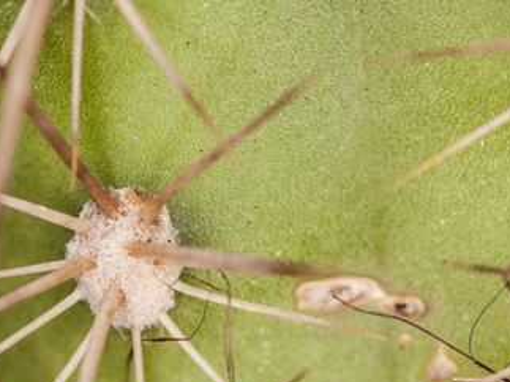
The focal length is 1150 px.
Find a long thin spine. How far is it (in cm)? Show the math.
Position in the image: (269, 310)
Edges: (172, 286), (386, 338)
Span in the image = √((386 - 172)² + (338 - 286)²) = 220 px
Real span ≈ 1.3 cm
Distance from the camera = focal length · real span / span in the image = 1150 · 1.3 / 220 = 6.8 cm
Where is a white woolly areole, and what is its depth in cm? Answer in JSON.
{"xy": [122, 262], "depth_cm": 6.4}
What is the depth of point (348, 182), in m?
0.069
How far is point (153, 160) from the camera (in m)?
0.068
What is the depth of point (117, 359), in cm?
7.1
